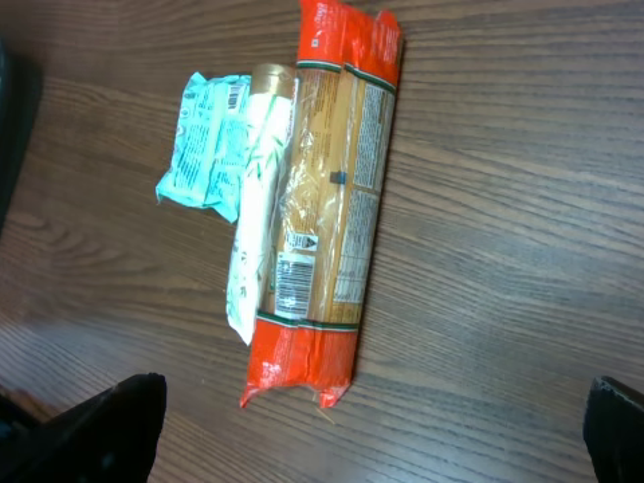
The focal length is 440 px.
Along the tool axis, the barcode at (293, 263) sits beyond the tool tip by 0.195 meters.
Straight-line range from the fingertips to the white label at (358, 234): 0.227 meters.
To grasp the barcode at (293, 263), the jaws have to slide left.
